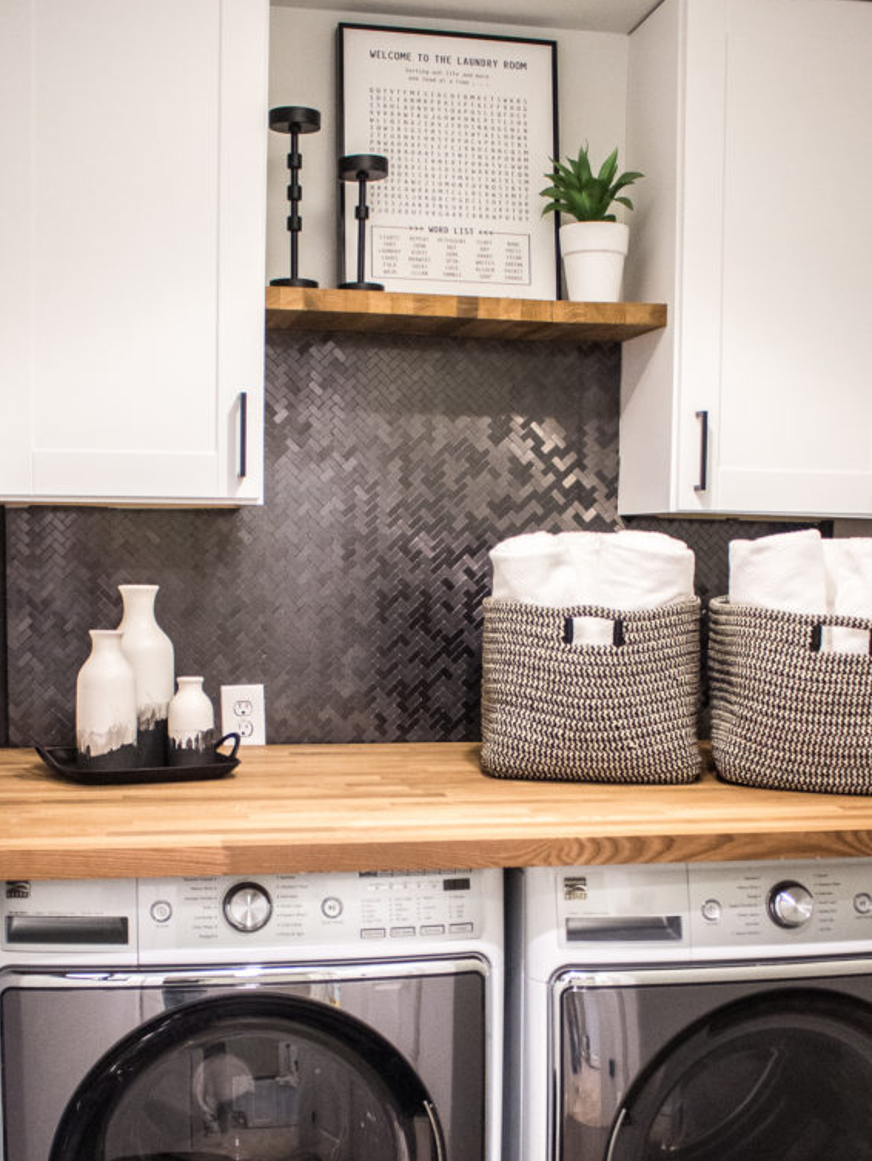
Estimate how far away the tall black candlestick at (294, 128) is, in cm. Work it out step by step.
Edge pixels: (294, 105), (294, 287)
Physical size ≈ 33.5 cm
Size in pixels = 287 - 105 = 182 px
Focal length ≈ 1340 px
Distance from the camera = focal length · physical size / size in pixels = 1340 · 33.5 / 182 = 246.6 cm
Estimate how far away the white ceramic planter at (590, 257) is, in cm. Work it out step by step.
Edge pixels: (594, 221), (594, 303)
Physical size ≈ 15.2 cm
Size in pixels = 303 - 221 = 82 px
Distance from the camera = focal length · physical size / size in pixels = 1340 · 15.2 / 82 = 248.4 cm
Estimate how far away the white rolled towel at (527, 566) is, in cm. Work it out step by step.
Edge pixels: (491, 570), (571, 570)
Physical size ≈ 13.3 cm
Size in pixels = 571 - 491 = 80 px
Distance from the camera = focal length · physical size / size in pixels = 1340 · 13.3 / 80 = 222.8 cm
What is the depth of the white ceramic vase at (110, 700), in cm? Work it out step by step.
Edge pixels: (106, 630), (106, 769)
Physical size ≈ 23.0 cm
Size in pixels = 769 - 630 = 139 px
Distance from the camera = focal length · physical size / size in pixels = 1340 · 23.0 / 139 = 221.7 cm
